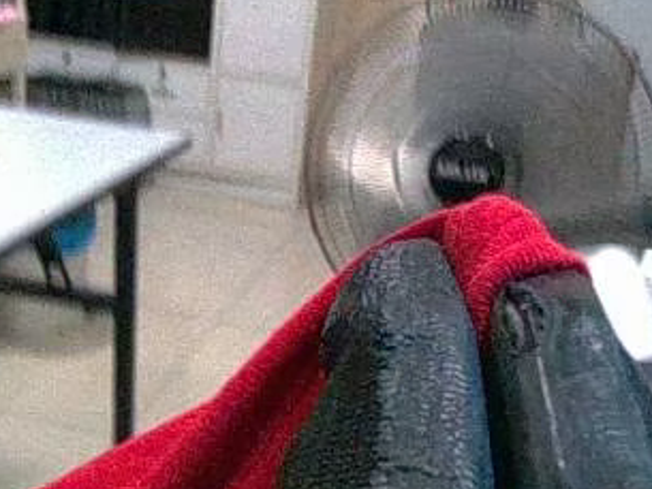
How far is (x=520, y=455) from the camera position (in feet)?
0.21

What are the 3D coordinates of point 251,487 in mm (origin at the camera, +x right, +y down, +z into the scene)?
(-8, 27, 96)

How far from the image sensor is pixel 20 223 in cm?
79.0

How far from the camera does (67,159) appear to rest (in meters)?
0.96

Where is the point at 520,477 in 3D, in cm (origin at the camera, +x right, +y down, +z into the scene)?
(1.4, 1.7, 6.2)

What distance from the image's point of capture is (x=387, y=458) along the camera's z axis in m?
0.06

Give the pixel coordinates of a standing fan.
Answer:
(482, 156)

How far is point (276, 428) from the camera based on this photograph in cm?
9.8

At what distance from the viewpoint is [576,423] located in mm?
62

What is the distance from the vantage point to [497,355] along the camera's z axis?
0.07m

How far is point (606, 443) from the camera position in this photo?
0.197 feet
